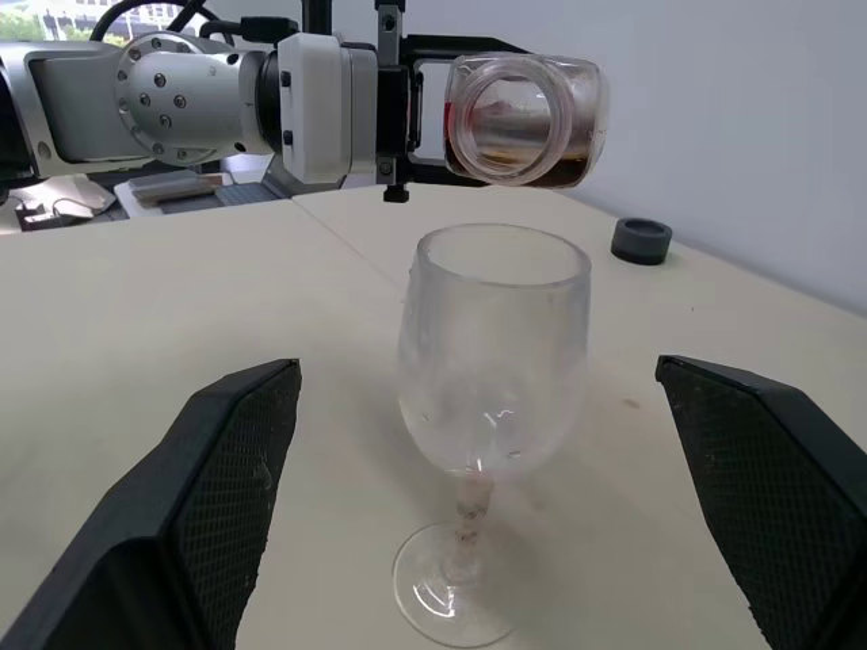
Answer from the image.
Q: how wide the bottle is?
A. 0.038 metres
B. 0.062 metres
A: B
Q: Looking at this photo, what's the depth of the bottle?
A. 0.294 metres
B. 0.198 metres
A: B
